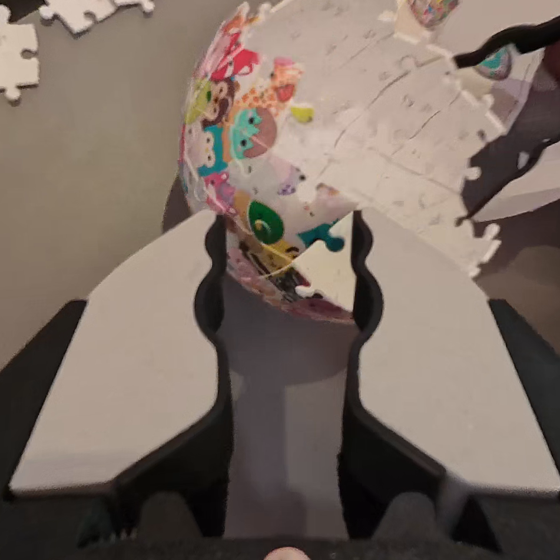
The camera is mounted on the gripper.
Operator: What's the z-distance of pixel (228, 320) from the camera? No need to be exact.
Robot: The camera is separated from pixel (228, 320) by 23 centimeters.
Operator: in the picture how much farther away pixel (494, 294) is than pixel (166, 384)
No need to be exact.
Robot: From the camera, pixel (494, 294) is more distant than pixel (166, 384) by 21 centimeters.
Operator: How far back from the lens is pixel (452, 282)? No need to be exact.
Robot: In camera coordinates, pixel (452, 282) has a depth of 10 centimeters.
